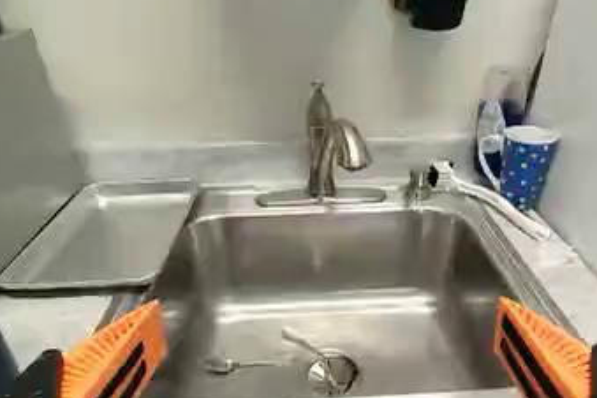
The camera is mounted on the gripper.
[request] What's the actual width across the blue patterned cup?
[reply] 79 mm
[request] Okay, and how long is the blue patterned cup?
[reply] 144 mm
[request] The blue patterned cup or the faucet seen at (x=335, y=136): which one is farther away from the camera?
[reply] the blue patterned cup
